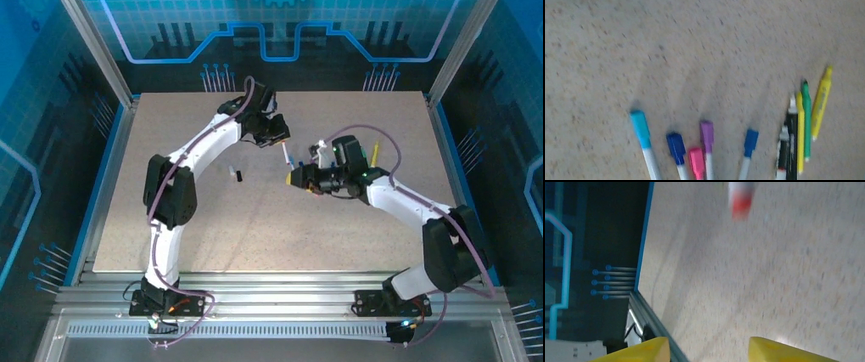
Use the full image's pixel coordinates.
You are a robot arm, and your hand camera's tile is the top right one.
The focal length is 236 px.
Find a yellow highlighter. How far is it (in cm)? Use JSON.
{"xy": [821, 99], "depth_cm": 36.7}
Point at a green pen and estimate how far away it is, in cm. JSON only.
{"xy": [806, 124], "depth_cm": 34.8}
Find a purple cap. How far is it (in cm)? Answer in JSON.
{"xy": [707, 135], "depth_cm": 25.0}
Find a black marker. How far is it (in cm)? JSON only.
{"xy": [793, 148], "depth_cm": 33.7}
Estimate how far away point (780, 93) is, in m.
0.326
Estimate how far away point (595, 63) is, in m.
0.190
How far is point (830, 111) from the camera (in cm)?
40.8
